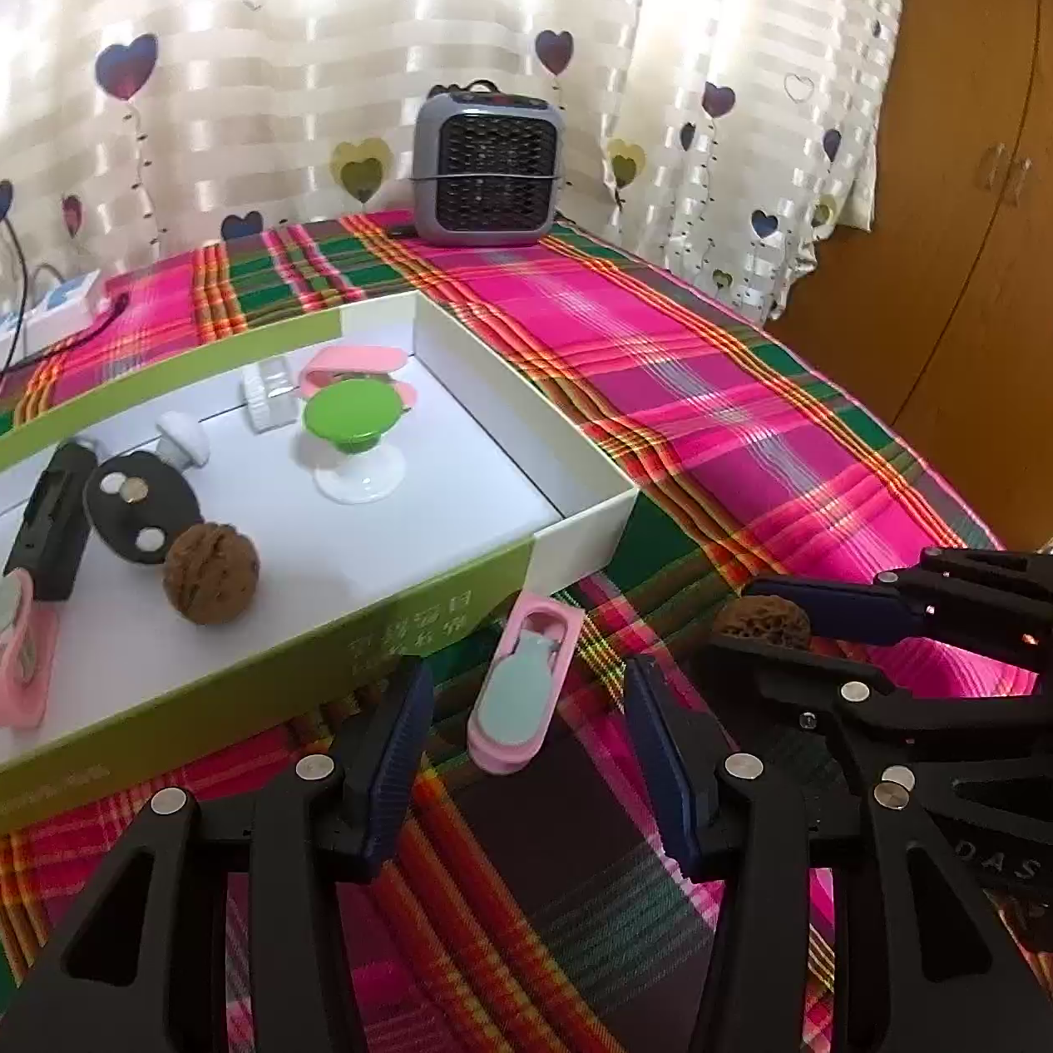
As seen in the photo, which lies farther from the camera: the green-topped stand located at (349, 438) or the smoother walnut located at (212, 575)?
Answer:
The green-topped stand is the more distant one.
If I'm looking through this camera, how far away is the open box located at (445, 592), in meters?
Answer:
I'd say 0.118 meters.
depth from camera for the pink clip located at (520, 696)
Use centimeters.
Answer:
Around 11.3 centimeters.
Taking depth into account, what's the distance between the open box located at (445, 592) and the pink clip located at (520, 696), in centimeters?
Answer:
Straight line: 3.0 centimeters.
